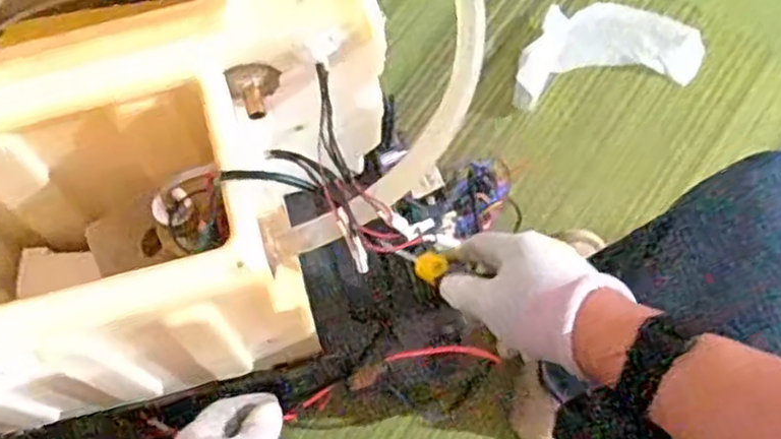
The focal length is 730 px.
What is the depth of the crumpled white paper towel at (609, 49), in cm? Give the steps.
Edges: (514, 78), (706, 47)
True size ~ 27.5 cm
Size in pixels = sqrt((706 - 514)**2 + (78 - 47)**2) = 194 px
Distance = focal length * true size / size in pixels = 730 * 27.5 / 194 = 103.5 cm
